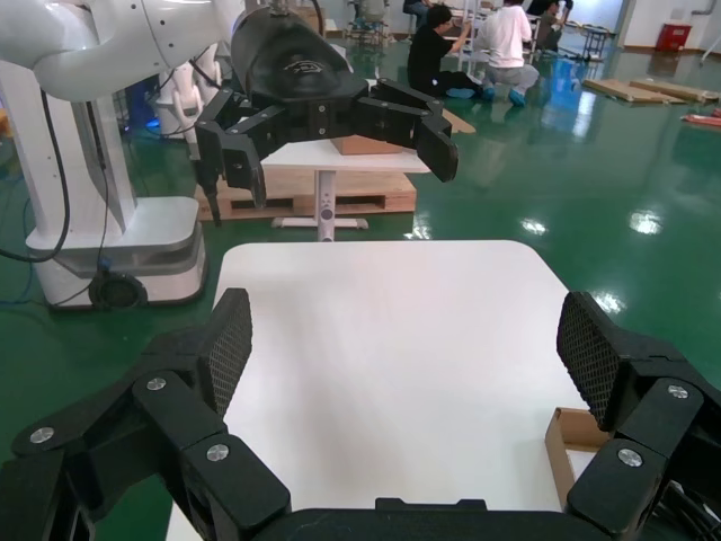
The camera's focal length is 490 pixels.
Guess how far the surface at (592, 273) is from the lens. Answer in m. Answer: approximately 2.234 metres
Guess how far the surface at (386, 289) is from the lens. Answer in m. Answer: approximately 0.795 metres
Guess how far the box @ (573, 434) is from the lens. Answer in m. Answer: approximately 0.532 metres
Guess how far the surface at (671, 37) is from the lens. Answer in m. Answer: approximately 6.325 metres
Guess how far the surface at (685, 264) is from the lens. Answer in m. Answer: approximately 2.277 metres
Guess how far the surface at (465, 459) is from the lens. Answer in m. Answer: approximately 0.527 metres
